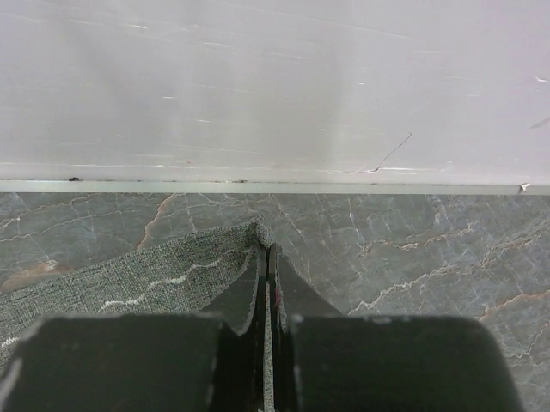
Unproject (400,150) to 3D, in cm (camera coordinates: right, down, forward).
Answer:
(9.1, -4.0, 24.0)

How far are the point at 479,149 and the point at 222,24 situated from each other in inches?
8.47

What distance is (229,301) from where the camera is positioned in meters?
0.087

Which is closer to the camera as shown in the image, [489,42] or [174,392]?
[174,392]

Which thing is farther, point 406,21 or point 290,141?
point 290,141

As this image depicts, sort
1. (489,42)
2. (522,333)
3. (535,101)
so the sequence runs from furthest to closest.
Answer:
(522,333), (535,101), (489,42)

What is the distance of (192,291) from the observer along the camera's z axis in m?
0.181

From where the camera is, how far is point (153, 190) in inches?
8.27

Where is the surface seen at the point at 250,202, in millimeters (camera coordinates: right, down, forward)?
(-15, -3, 227)

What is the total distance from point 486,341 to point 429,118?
19.6 cm

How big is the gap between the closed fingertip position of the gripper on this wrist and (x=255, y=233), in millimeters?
48

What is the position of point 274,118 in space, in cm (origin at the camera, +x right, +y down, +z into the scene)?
(0.1, -4.8, 18.4)

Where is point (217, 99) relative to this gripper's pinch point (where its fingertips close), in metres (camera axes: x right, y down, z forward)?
(-0.025, -0.072, 0.014)

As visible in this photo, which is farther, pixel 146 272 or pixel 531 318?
pixel 531 318

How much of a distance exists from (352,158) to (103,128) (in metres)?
0.160

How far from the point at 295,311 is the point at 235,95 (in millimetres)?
116

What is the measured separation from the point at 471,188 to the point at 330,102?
0.193 m

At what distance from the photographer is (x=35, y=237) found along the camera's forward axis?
0.592 feet

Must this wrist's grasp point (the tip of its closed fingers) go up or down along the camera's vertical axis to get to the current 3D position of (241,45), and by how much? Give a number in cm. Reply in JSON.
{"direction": "up", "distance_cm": 8.5}

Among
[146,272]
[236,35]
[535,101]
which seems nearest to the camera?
[236,35]

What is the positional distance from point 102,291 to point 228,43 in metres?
0.135

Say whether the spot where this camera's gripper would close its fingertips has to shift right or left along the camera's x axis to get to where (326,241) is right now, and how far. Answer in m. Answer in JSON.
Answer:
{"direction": "right", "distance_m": 0.038}

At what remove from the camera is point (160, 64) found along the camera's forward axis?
0.449 feet

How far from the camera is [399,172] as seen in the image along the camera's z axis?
27.1cm

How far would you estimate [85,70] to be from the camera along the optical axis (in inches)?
5.27

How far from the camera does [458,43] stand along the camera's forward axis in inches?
5.81

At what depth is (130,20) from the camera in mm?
117
